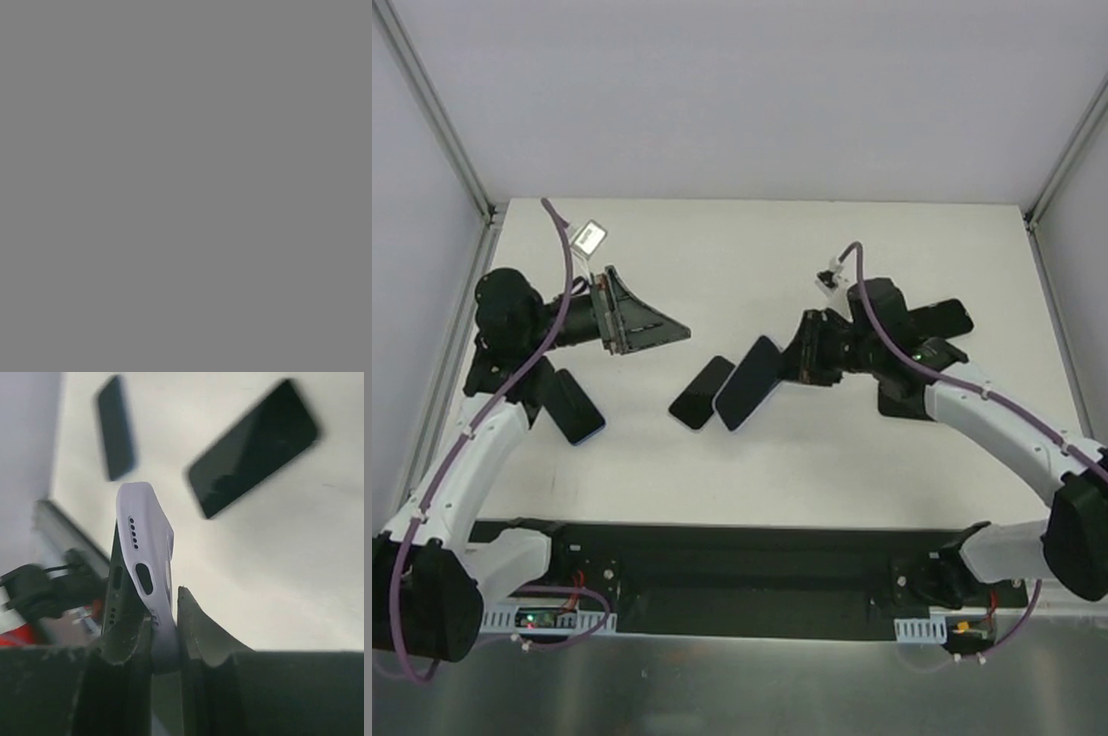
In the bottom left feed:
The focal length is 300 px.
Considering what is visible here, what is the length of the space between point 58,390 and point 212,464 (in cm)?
43.2

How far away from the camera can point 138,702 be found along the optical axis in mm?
64

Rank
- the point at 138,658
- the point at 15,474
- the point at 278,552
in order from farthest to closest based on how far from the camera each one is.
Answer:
1. the point at 15,474
2. the point at 278,552
3. the point at 138,658

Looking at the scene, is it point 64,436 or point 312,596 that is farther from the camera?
point 64,436

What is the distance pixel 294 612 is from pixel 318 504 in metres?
0.103

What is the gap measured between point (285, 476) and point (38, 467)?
1.850 ft

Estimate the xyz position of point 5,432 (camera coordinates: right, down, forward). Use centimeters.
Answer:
(-34.7, -23.8, 56.3)

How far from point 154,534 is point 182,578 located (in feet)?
0.900

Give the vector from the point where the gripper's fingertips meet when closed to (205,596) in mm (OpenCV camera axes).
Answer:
(36, 32, 213)

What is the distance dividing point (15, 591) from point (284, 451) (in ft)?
1.348

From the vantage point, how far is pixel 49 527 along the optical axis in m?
0.672

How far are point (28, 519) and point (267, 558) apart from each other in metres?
0.616

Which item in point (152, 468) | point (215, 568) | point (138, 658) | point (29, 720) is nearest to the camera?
point (29, 720)

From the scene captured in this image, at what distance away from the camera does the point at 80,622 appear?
601 mm

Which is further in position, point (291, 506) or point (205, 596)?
point (205, 596)

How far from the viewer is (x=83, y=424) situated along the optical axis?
1.718 feet

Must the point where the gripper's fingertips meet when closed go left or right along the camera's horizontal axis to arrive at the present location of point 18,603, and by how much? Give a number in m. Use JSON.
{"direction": "left", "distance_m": 0.235}

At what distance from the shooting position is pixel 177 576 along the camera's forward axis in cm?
39.3

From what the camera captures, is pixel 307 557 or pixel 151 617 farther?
pixel 307 557

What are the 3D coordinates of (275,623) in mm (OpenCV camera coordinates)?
(94, 71, 301)

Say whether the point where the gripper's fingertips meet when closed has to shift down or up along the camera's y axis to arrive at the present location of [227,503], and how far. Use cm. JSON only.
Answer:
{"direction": "up", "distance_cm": 7.4}

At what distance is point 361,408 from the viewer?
0.232m

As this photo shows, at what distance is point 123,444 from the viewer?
1.421ft

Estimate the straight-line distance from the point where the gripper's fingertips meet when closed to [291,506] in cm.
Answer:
18.0

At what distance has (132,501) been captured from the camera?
10.8 centimetres

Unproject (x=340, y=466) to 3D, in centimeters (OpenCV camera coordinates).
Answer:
(13.0, -7.1, 24.6)

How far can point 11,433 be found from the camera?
57.1 centimetres
